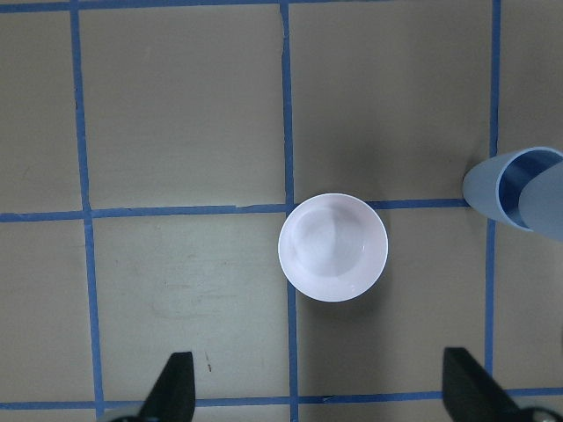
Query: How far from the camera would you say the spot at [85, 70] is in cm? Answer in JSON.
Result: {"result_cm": 46.6}
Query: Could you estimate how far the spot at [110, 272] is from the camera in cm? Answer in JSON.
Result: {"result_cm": 49.4}
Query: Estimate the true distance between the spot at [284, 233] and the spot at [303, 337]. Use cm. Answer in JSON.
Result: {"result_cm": 13.8}
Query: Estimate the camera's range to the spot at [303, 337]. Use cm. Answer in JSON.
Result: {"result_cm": 50.5}
